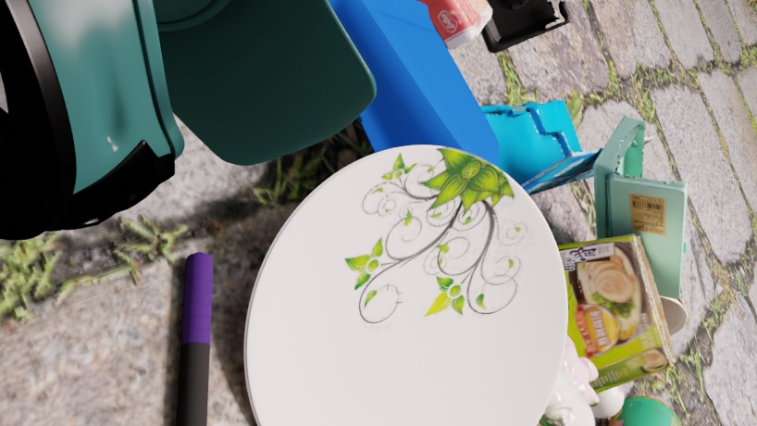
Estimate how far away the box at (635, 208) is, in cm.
79.1
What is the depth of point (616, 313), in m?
0.696
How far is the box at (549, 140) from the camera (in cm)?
81.6
